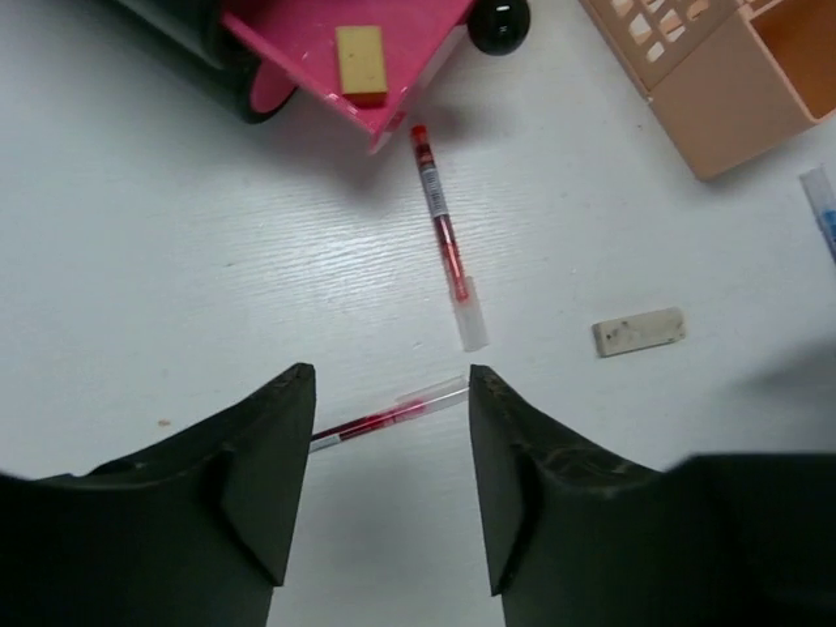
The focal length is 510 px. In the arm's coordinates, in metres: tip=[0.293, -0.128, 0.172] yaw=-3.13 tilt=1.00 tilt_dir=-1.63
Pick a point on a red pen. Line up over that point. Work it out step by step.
Red pen: pixel (463, 288)
Spot straight below the gripper: (373, 375)
Error right in the image ≈ 0.054 m
Error up in the image ≈ 0.053 m
Image right, in the arm's axes = (cos(yaw), sin(yaw)) = (cos(-3.13), sin(-3.13)) = (-1.000, -0.012)
Image up, in the arm's axes = (-sin(yaw), cos(yaw)) = (0.012, -1.000)
Move = error right × image right + error up × image up = 0.054 × (-1.000, -0.012) + 0.053 × (0.012, -1.000) = (-0.053, -0.054) m
Goal = tip + move = (0.293, -0.128) + (-0.053, -0.054) = (0.240, -0.182) m
Distance to move = √((-0.053)² + (-0.054)²) = 0.076 m
Lined up to begin with (within 0.02 m)? 0.076 ≥ 0.02, so no
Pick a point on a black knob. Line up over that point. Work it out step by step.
Black knob: pixel (498, 22)
Spot straight below the gripper: (373, 375)
Error right in the image ≈ 0.054 m
Error up in the image ≈ 0.163 m
Image right, in the arm's axes = (cos(yaw), sin(yaw)) = (cos(-3.13), sin(-3.13)) = (-1.000, -0.012)
Image up, in the arm's axes = (-sin(yaw), cos(yaw)) = (0.012, -1.000)
Move = error right × image right + error up × image up = 0.054 × (-1.000, -0.012) + 0.163 × (0.012, -1.000) = (-0.052, -0.164) m
Goal = tip + move = (0.293, -0.128) + (-0.052, -0.164) = (0.241, -0.292) m
Distance to move = √((-0.052)² + (-0.164)²) = 0.172 m
Lined up to begin with (within 0.02 m)? 0.172 ≥ 0.02, so no
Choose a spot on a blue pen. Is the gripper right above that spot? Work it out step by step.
Blue pen: pixel (817, 186)
Spot straight below the gripper: (373, 375)
Error right in the image ≈ 0.296 m
Error up in the image ≈ 0.127 m
Image right, in the arm's axes = (cos(yaw), sin(yaw)) = (cos(-3.13), sin(-3.13)) = (-1.000, -0.012)
Image up, in the arm's axes = (-sin(yaw), cos(yaw)) = (0.012, -1.000)
Move = error right × image right + error up × image up = 0.296 × (-1.000, -0.012) + 0.127 × (0.012, -1.000) = (-0.294, -0.131) m
Goal = tip + move = (0.293, -0.128) + (-0.294, -0.131) = (-0.001, -0.259) m
Distance to move = √((-0.294)² + (-0.131)²) = 0.322 m
Lined up (within 0.02 m)? 0.322 ≥ 0.02, so no
